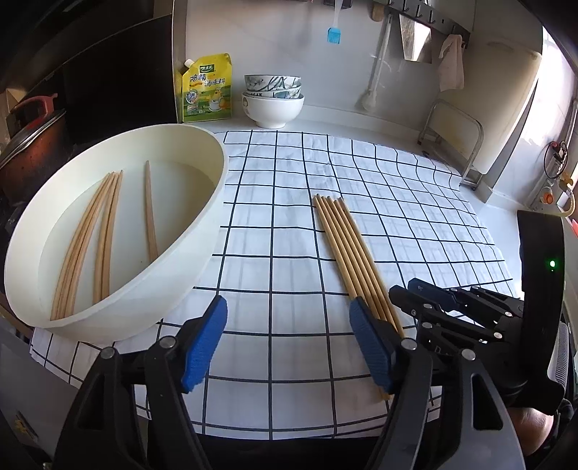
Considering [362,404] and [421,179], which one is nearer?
[362,404]

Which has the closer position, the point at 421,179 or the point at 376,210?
the point at 376,210

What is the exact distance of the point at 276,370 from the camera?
0.483 ft

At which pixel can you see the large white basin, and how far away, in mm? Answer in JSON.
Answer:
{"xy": [202, 231], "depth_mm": 143}

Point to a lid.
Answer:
(29,131)

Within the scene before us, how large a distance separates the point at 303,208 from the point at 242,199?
0.08 metres

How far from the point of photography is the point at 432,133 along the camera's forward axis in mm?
511

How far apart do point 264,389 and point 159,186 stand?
0.25 m

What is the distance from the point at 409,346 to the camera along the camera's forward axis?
6.9 cm

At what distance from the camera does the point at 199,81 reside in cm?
39.4

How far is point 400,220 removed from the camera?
0.922 feet

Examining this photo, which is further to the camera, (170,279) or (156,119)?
(156,119)

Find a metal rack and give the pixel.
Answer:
[480, 136]

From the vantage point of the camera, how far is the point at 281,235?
236 mm

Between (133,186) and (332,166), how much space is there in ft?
1.00

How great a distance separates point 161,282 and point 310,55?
0.55 meters

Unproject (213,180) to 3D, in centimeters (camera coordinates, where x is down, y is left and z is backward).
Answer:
(-7.3, 8.9, -24.5)

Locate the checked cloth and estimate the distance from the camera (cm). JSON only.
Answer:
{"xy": [289, 224], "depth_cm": 24.7}

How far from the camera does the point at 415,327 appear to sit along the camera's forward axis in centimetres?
18.0

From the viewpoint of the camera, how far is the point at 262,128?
43.8cm

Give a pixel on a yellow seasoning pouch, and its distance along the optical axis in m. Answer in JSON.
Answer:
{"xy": [206, 89], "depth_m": 0.413}

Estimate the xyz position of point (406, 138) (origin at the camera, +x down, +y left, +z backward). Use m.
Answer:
(-0.306, -0.347, -0.532)
